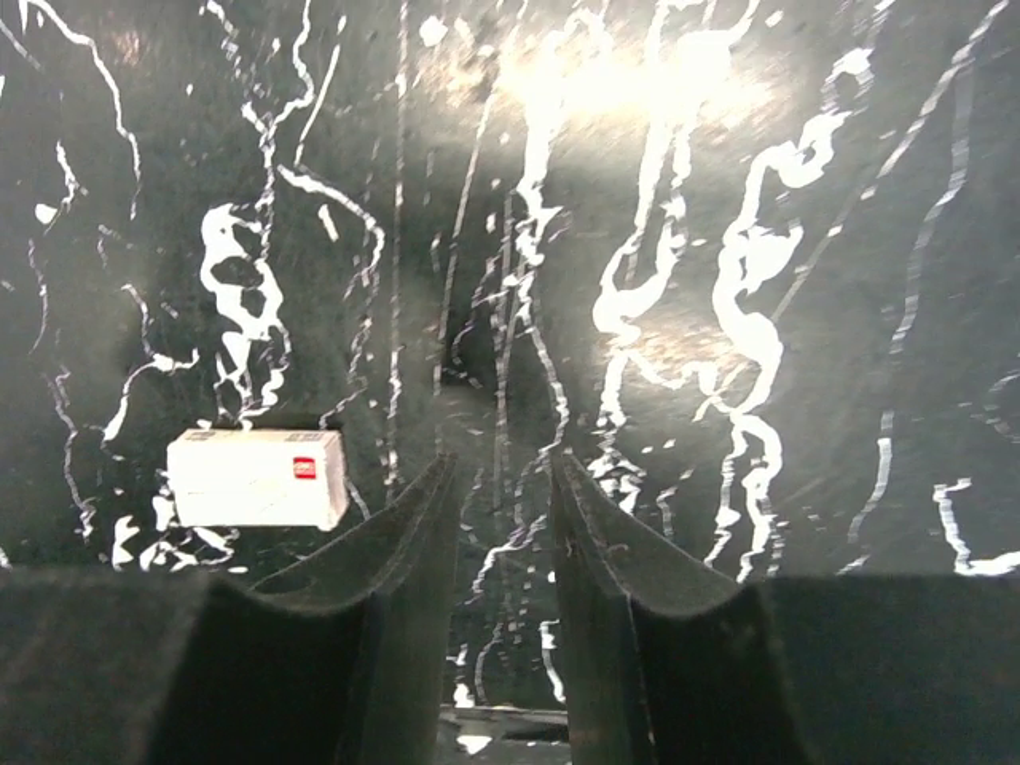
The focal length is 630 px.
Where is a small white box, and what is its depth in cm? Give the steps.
Position in the image: (231, 477)
Opposite edges: (169, 480), (343, 480)
Size in the image = 343 - 169 = 174 px
True size ~ 5.7 cm
Depth = focal length * true size / size in the image = 630 * 5.7 / 174 = 20.6 cm
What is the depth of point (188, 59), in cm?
18.4
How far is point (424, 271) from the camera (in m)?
0.20
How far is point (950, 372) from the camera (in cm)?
21.7
